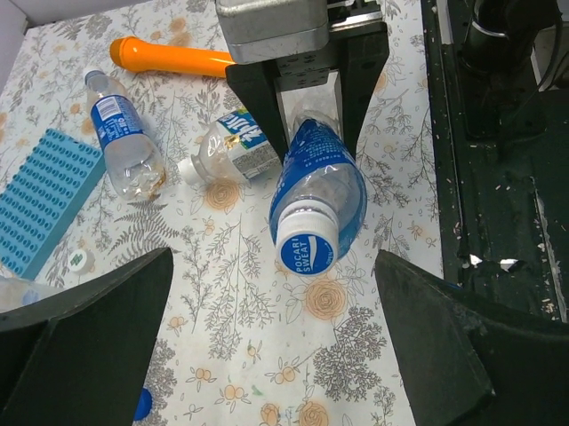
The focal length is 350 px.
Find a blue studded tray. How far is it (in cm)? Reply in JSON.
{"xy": [42, 200], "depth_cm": 46.7}
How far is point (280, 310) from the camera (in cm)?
34.7
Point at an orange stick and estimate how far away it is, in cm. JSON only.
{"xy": [135, 55], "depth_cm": 49.1}
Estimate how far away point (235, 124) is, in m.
0.361
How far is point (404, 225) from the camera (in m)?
0.342
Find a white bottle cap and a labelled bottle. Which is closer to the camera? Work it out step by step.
White bottle cap: pixel (307, 232), depth ≈ 15.6 cm
Labelled bottle: pixel (133, 159), depth ≈ 40.3 cm
Depths: 15.6 < 40.3
Answer: white bottle cap
